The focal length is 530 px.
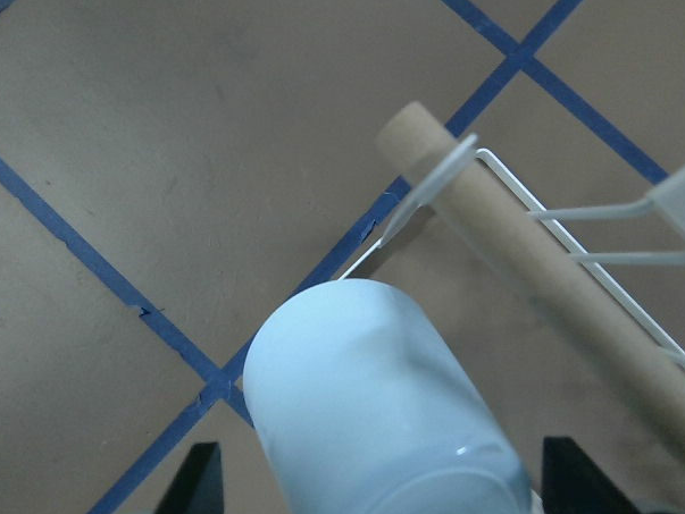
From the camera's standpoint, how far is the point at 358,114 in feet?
0.940

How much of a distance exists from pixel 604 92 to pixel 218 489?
0.886ft

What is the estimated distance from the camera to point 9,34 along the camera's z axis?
0.970 ft

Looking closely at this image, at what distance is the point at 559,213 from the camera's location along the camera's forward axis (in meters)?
0.276

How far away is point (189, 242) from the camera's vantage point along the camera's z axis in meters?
0.286

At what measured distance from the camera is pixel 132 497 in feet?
0.913

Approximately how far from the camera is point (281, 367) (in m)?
0.166

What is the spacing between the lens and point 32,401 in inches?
11.15

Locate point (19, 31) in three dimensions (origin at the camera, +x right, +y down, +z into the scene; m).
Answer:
(-0.182, -0.127, 0.296)

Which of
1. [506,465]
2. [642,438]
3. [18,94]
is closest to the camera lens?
[506,465]

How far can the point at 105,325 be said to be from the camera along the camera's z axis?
0.284m

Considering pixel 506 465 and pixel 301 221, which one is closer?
pixel 506 465

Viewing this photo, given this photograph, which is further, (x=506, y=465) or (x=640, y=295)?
(x=640, y=295)

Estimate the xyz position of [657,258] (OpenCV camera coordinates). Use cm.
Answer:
(16.4, 0.1, 27.6)

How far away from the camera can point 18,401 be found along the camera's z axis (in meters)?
0.284

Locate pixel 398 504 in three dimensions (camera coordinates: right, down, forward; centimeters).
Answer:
(1.3, 5.8, 12.4)

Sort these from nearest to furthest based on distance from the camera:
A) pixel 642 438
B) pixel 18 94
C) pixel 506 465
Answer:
pixel 506 465, pixel 642 438, pixel 18 94

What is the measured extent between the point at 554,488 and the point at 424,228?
163mm

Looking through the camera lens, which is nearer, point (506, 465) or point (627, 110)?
point (506, 465)

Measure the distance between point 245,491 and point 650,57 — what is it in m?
0.317

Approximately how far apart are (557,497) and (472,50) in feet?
0.757

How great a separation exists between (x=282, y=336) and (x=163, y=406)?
0.141 m

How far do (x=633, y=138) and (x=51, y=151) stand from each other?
0.316 m
